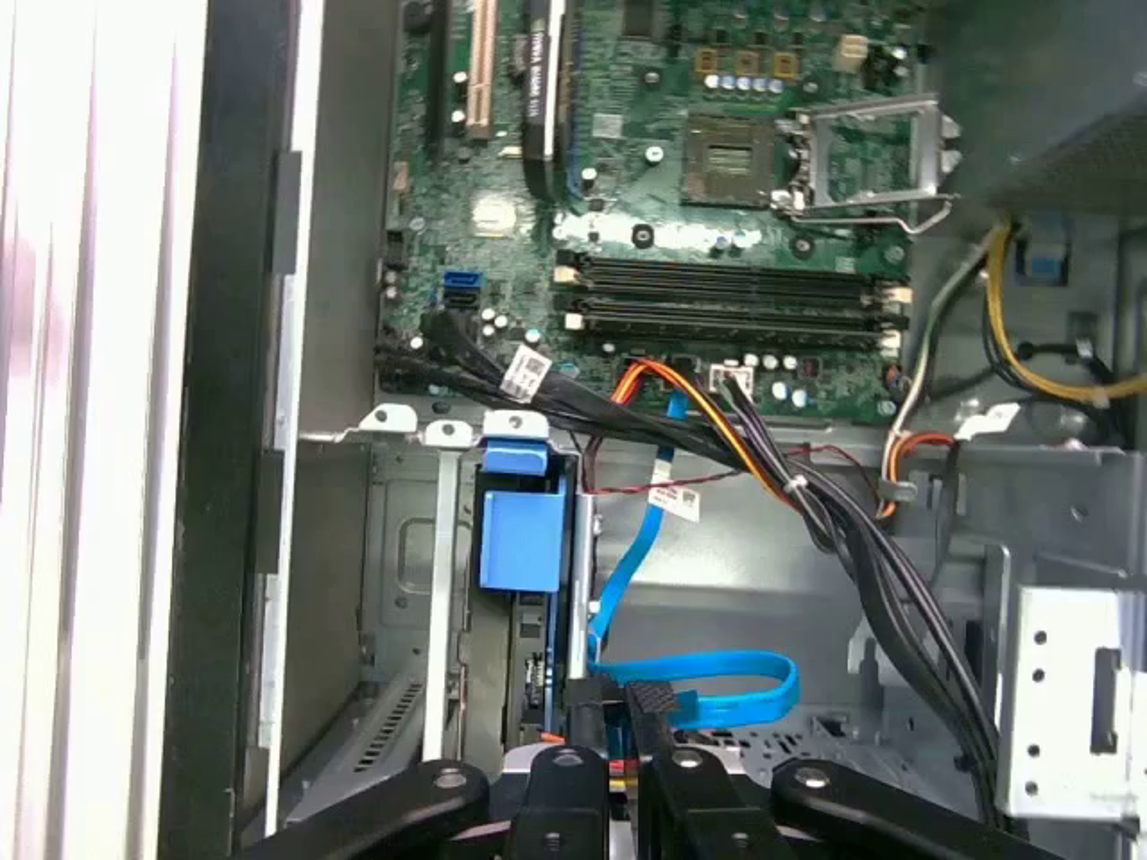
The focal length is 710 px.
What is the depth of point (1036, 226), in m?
0.323
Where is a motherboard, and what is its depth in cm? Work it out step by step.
Position in the image: (606, 162)
Edge pixels: (391, 180), (901, 212)
Span in the image = sqrt((901 - 391)**2 + (212 - 180)**2) = 511 px
Actual span ~ 23.5 cm
Distance = focal length * actual span / span in the image = 710 * 23.5 / 511 = 32.7 cm
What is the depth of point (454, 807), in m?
0.103
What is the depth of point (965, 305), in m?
0.337
